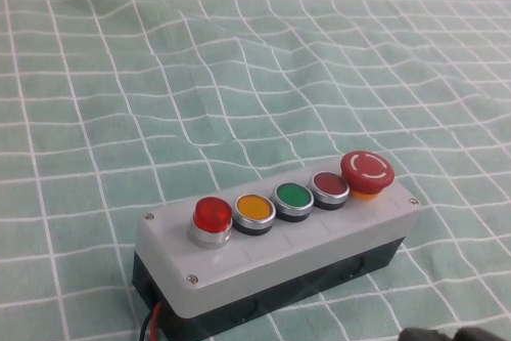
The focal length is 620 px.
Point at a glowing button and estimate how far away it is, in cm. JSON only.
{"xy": [253, 211], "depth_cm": 40.2}
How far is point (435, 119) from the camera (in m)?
0.655
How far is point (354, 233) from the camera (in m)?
0.427
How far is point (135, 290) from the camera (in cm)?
44.2
